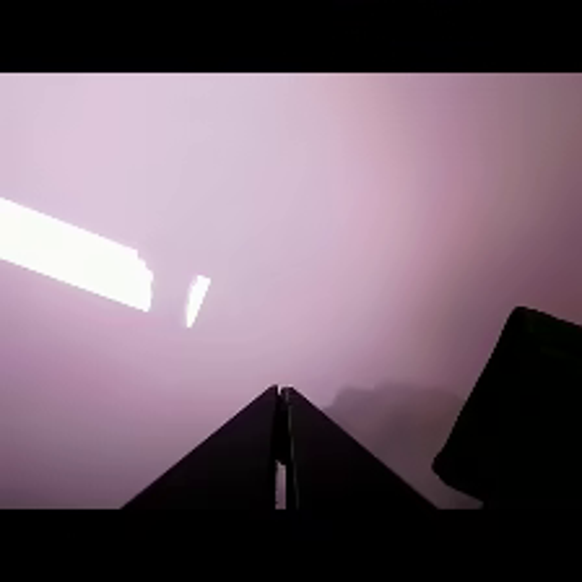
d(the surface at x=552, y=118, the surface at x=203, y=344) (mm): 279
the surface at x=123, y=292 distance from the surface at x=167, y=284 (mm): 29
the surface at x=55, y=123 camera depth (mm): 376
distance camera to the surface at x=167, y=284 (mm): 416
